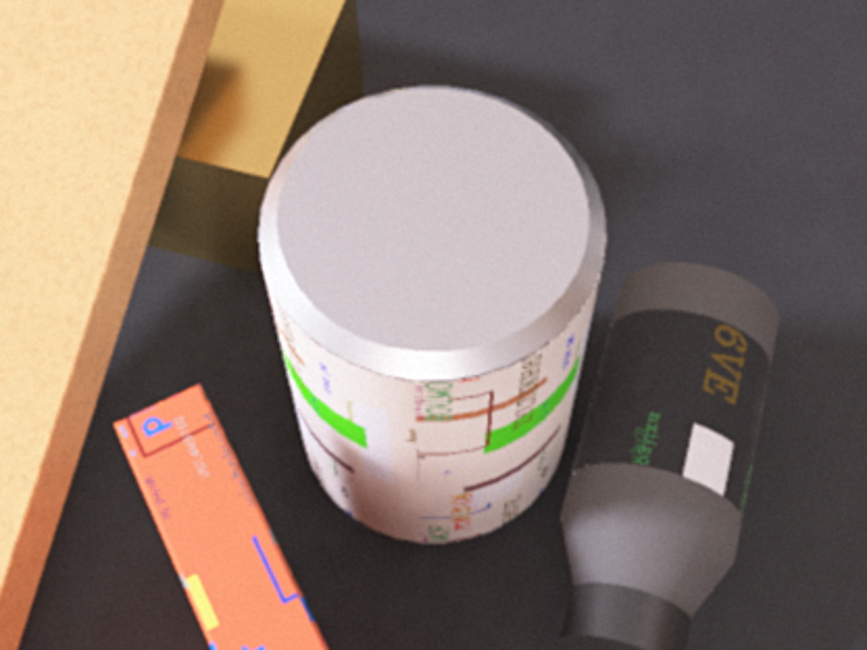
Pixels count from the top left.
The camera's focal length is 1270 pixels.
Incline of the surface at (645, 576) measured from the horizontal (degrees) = 25°
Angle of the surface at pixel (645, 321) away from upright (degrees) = 51°
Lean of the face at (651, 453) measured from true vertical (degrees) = 78°
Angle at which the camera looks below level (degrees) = 62°
